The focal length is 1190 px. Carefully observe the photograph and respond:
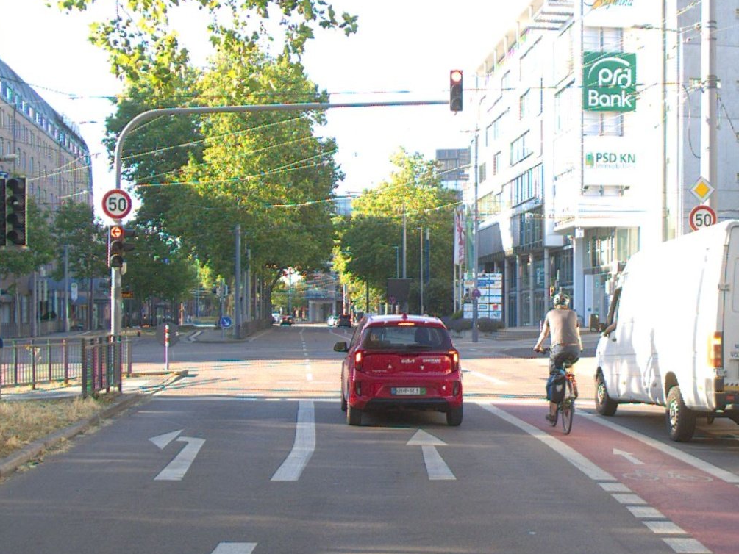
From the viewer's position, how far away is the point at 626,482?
1083 cm

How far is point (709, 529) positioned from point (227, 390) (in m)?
16.2

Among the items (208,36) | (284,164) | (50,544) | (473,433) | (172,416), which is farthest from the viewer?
(284,164)

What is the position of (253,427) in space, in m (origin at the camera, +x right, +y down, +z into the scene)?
(-1.55, 1.94, 16.02)

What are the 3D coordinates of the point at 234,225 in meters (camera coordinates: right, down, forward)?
(-8.22, -2.96, 73.79)

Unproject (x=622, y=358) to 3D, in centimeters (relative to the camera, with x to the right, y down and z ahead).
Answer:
(379, 116, 1759)

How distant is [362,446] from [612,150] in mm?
66251

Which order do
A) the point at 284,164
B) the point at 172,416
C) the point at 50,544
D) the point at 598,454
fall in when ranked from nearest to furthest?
the point at 50,544 < the point at 598,454 < the point at 172,416 < the point at 284,164

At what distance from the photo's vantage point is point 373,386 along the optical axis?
16121 millimetres

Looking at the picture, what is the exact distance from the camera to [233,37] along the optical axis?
46.1 feet

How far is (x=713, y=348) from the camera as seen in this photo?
13678 millimetres

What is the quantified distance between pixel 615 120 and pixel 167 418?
64391mm

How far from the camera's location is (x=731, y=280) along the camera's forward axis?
1352 cm

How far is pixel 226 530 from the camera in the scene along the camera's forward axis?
8.43 meters

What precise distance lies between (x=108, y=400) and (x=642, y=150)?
63.6 meters

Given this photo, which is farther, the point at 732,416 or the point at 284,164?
the point at 284,164

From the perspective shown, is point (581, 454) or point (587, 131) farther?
point (587, 131)

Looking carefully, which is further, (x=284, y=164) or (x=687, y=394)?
(x=284, y=164)

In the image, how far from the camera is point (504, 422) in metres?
16.9

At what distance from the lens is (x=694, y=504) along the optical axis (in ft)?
31.4

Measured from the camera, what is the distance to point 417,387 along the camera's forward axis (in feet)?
53.1

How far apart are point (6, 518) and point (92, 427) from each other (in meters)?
6.88

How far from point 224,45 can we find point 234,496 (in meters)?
6.02
